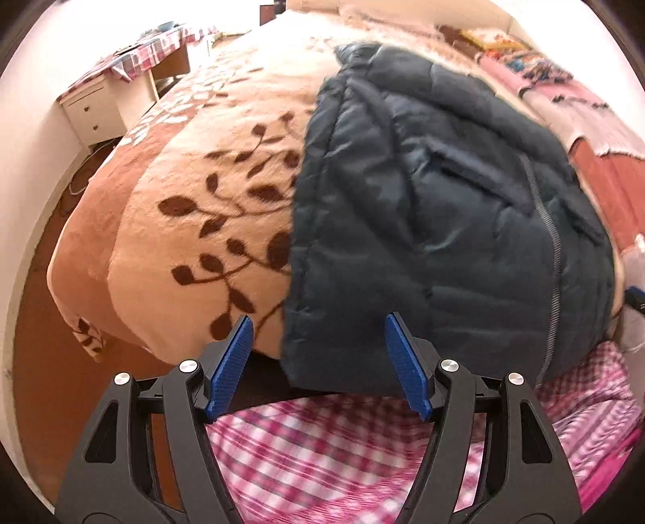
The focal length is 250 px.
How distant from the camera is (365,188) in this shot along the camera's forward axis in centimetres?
14.6

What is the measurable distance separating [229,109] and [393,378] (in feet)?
1.15

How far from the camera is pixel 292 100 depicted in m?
0.28

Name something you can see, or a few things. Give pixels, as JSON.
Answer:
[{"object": "desk", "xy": [133, 77]}]

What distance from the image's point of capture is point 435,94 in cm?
22.7

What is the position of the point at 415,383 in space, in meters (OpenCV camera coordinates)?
(0.033, 0.042, 0.075)

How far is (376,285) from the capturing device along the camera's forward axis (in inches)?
5.48

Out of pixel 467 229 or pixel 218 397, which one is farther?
pixel 467 229

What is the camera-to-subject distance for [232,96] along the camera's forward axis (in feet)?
0.95

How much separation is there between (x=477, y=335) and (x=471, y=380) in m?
0.10

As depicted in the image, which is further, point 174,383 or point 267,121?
point 267,121

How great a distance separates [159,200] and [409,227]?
21.5cm

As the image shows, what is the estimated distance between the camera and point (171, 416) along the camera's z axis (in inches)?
1.97

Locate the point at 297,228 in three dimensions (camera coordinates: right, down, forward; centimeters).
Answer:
(-1.3, -2.0, 14.7)

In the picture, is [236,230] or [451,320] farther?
[236,230]

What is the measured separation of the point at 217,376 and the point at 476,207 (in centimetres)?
20.3

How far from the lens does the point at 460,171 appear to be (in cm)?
17.9

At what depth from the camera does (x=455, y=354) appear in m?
0.14
